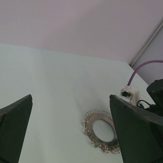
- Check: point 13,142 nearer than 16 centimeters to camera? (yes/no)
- yes
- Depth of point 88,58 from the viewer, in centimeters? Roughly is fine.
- around 87 centimeters
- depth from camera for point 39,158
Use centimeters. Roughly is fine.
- around 32 centimeters
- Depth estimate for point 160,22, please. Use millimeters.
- around 921 millimeters
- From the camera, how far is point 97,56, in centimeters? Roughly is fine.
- around 94 centimeters
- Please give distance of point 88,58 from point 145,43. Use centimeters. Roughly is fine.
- around 46 centimeters
